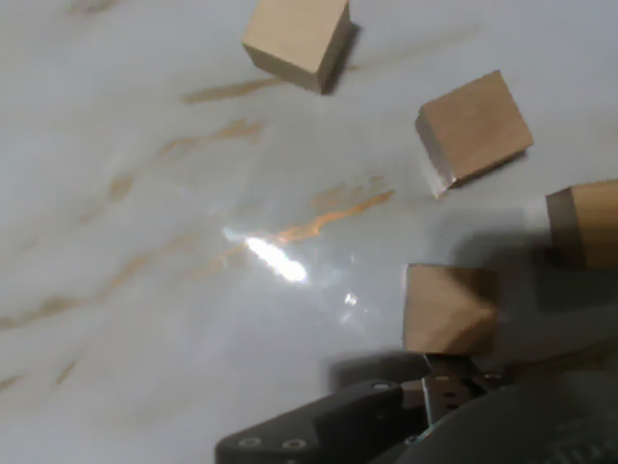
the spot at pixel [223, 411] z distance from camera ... 201 mm
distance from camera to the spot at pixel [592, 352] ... 190 mm
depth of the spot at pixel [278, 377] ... 200 mm
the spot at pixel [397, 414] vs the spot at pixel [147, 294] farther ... the spot at pixel [147, 294]
